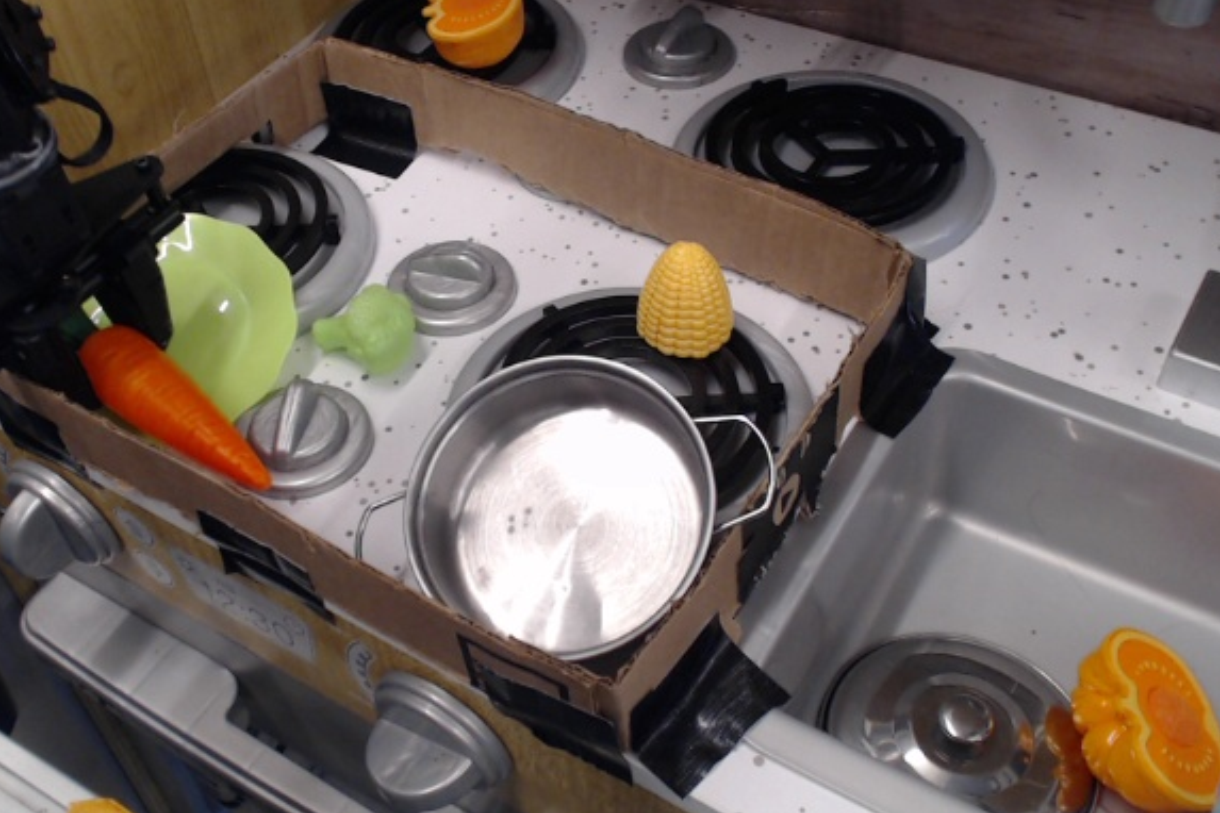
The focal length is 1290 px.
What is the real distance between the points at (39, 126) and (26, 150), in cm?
1.6
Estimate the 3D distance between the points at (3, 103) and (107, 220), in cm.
7.0
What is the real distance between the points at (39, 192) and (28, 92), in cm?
3.4
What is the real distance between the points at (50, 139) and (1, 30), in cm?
4.7
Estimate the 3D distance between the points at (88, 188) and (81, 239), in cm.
2.7
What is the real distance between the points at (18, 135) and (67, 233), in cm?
4.7
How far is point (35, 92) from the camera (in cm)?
38.9
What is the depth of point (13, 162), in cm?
39.6
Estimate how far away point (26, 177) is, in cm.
39.3
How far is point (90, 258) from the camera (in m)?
0.457
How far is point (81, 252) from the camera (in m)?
0.436
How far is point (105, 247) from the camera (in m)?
0.460
